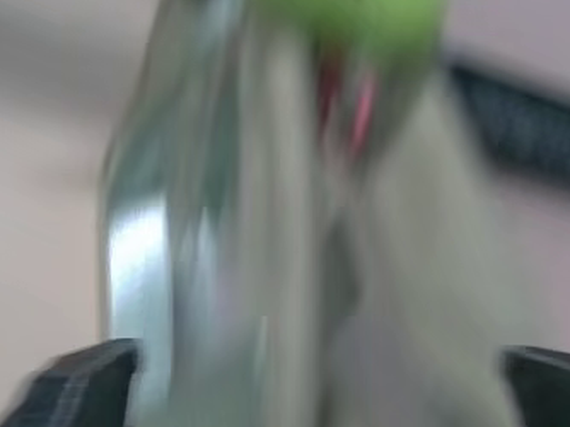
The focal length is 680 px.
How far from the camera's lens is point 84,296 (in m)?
0.299

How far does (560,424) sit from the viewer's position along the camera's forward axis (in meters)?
0.085

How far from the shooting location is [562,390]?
0.280 feet

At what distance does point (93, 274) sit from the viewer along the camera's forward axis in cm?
30.7

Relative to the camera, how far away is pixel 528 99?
52.9 cm

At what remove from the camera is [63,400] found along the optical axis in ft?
0.238

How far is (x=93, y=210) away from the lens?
0.328 meters

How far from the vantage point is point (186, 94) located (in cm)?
23.0
